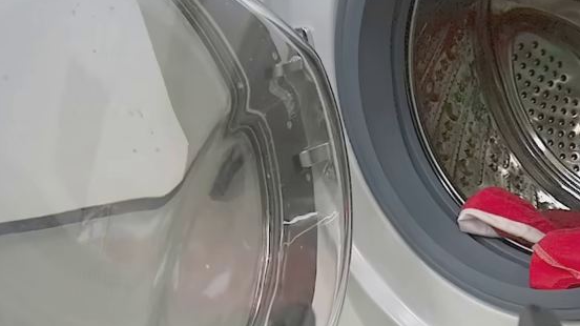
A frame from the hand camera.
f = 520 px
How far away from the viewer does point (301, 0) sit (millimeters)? 483
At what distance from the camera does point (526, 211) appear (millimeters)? 455
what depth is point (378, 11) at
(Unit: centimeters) 44.4
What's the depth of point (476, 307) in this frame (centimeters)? 42.7
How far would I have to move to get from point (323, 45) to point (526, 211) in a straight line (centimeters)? 23.6
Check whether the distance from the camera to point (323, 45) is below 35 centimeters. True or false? false
